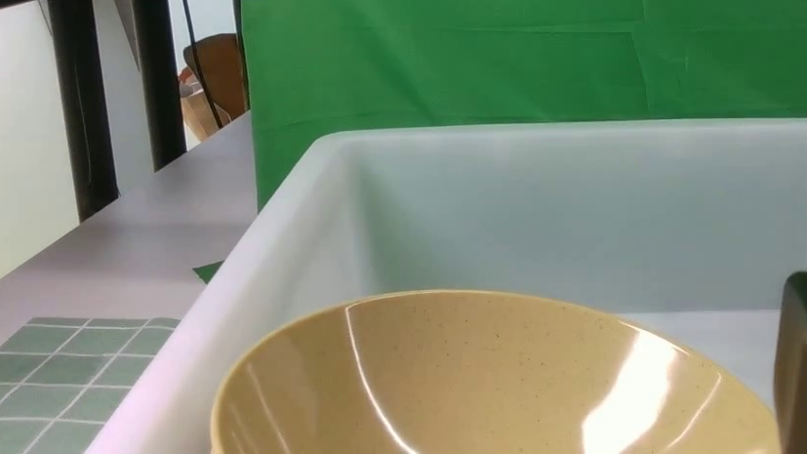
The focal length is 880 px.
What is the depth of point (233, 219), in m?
0.938
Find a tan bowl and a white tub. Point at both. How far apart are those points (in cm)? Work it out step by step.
Tan bowl: at (431, 372), depth ≈ 42.8 cm
White tub: at (653, 221), depth ≈ 66.7 cm
Gap in the image plane ≈ 14.8 cm
Depth gap = 66.7 - 42.8 = 23.9 cm
Total distance = √(gap in the image plane² + depth gap²) = √(14.8² + 23.9²) = 28.1 cm
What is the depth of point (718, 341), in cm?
64.4
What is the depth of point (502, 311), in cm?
45.0
